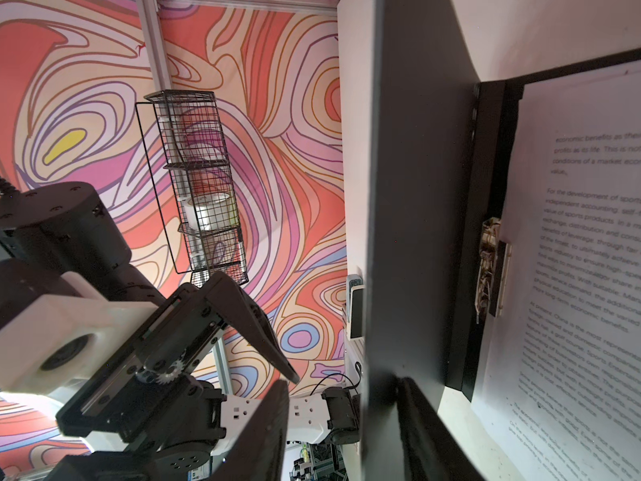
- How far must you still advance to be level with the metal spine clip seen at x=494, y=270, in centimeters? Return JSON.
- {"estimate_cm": 14.8}
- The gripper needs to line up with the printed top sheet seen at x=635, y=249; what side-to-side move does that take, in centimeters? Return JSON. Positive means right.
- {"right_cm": 17.0}
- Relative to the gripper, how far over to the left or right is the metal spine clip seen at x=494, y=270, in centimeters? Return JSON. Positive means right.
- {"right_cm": 14.6}
